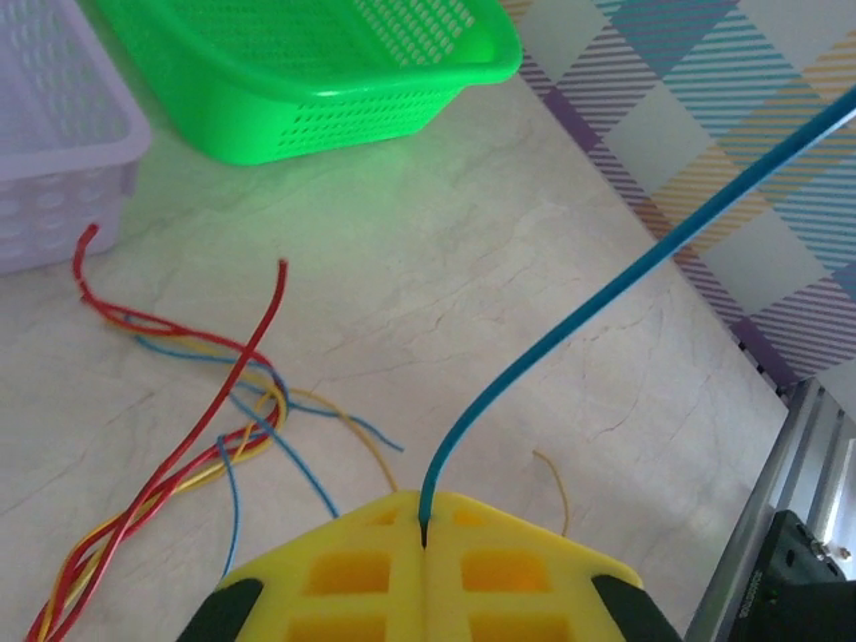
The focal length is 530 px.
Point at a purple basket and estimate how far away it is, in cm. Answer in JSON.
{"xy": [75, 134], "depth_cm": 25.0}
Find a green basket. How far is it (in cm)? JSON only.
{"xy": [262, 80], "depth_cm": 23.0}
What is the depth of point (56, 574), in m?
0.193
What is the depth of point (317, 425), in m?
0.269
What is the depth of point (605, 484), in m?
0.344
